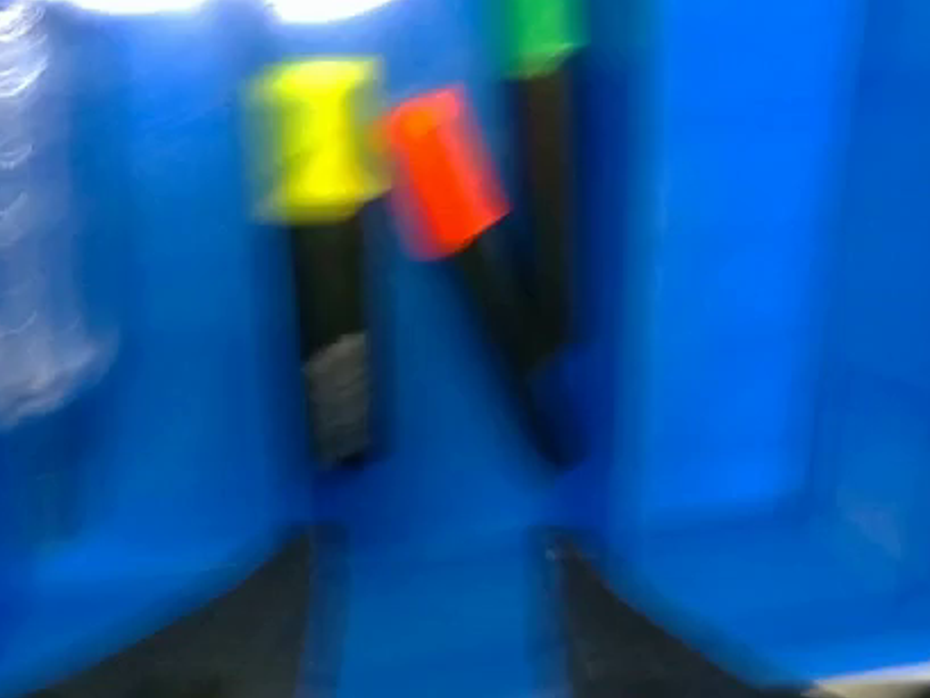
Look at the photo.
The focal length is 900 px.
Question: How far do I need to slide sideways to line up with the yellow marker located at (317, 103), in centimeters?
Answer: My estimate is 3.1 cm left.

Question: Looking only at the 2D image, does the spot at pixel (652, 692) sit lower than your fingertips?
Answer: Yes.

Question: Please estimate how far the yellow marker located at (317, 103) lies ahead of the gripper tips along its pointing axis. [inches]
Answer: 4.7 in ahead.

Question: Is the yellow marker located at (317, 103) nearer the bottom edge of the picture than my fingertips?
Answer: No.

